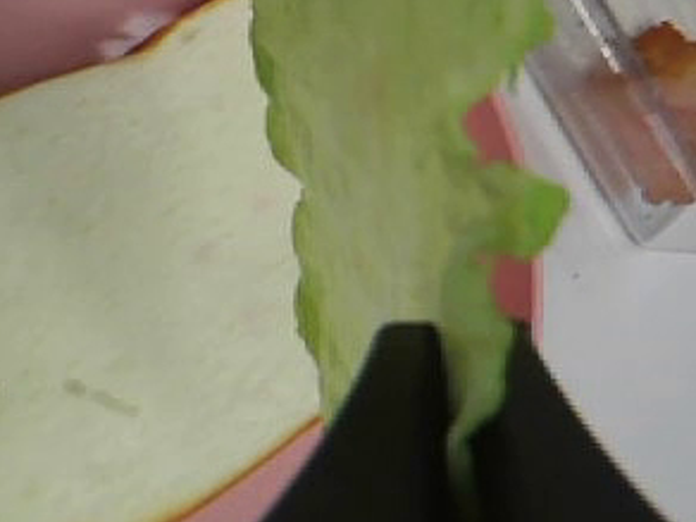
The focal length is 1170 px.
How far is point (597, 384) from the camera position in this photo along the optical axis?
36.8 centimetres

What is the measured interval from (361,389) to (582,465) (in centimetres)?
2.2

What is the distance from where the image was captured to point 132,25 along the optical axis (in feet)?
0.985

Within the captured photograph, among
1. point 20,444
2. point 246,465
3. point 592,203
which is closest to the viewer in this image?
point 20,444

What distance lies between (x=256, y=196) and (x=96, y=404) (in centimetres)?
6.0

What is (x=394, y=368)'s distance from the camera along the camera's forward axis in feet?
0.352

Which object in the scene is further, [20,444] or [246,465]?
[246,465]

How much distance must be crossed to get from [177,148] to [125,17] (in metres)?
0.041

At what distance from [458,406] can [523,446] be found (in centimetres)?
1.2

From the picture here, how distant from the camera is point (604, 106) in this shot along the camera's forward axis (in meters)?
0.348

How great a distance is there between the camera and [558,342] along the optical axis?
36.2cm

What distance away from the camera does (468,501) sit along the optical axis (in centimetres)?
10.2

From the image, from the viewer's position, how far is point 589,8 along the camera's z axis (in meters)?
0.318

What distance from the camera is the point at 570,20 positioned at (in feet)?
1.092

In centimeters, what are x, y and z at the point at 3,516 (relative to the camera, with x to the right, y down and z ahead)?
(-7.0, 5.1, 26.1)

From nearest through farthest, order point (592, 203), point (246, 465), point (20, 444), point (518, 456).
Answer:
point (518, 456) < point (20, 444) < point (246, 465) < point (592, 203)

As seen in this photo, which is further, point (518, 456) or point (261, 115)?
point (261, 115)

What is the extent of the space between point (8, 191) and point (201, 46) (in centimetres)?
5.9

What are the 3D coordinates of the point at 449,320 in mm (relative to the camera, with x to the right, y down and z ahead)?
(9, 6, 111)

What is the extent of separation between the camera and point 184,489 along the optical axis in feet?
0.913

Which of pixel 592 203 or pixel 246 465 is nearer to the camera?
pixel 246 465

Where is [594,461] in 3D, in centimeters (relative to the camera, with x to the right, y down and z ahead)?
(1.9, 1.5, 9.1)

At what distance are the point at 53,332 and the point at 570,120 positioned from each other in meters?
0.177
